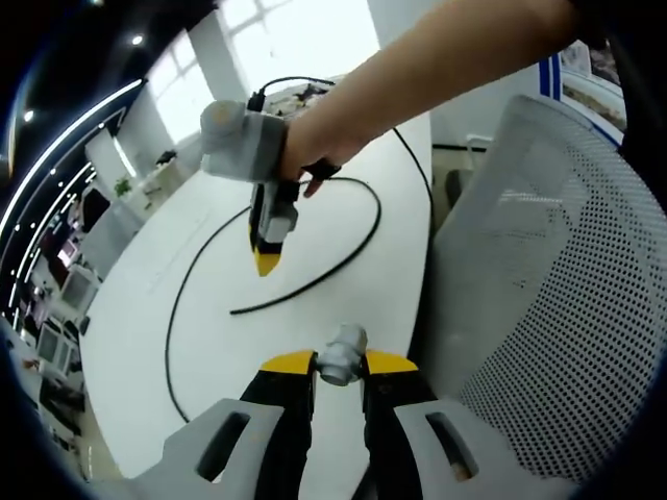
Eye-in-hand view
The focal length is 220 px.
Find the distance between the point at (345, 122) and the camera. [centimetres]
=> 14.9
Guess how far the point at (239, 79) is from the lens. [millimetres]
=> 1864
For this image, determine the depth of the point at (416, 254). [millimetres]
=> 294
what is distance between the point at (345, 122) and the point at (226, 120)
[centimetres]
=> 9.6
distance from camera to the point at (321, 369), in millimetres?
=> 96
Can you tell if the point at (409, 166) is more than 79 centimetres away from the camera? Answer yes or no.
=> no
